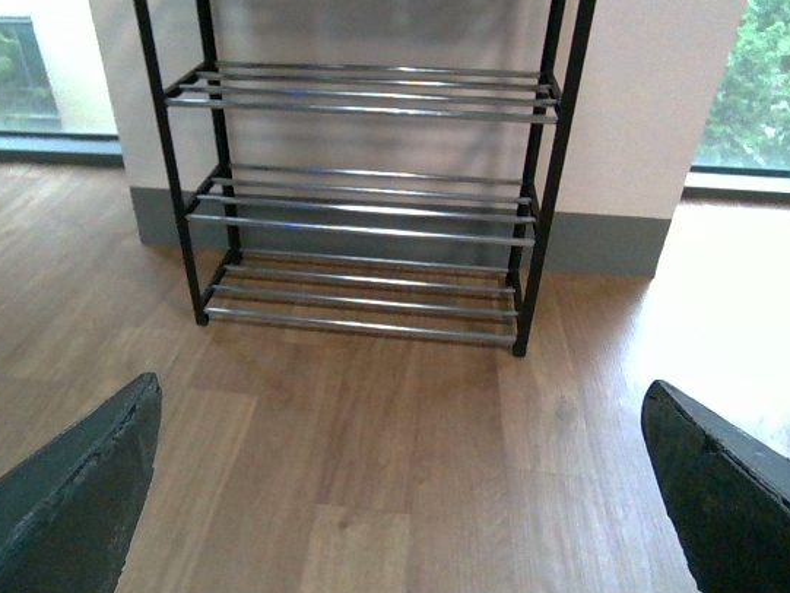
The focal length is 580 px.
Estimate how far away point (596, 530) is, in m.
0.628
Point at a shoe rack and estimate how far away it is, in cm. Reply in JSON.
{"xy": [288, 282], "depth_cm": 103.0}
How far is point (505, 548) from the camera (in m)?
0.613
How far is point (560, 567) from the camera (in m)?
0.595
